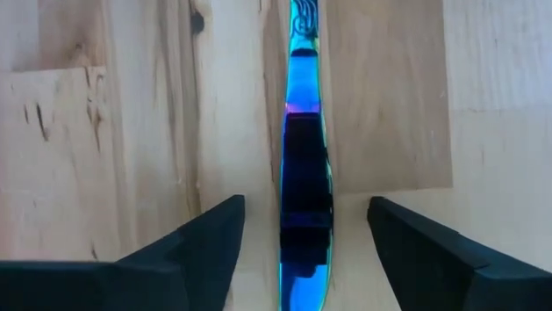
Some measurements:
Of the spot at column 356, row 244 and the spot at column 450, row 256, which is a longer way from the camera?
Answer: spot at column 356, row 244
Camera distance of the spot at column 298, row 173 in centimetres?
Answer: 10.3
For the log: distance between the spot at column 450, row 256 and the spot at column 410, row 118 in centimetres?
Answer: 5.6
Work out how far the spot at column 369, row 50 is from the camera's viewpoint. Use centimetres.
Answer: 10.1
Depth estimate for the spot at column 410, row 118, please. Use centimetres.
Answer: 10.2
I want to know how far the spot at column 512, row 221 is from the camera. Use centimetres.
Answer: 10.3
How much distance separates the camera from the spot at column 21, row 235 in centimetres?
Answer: 11.1
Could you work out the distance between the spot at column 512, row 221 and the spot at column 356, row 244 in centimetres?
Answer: 5.8
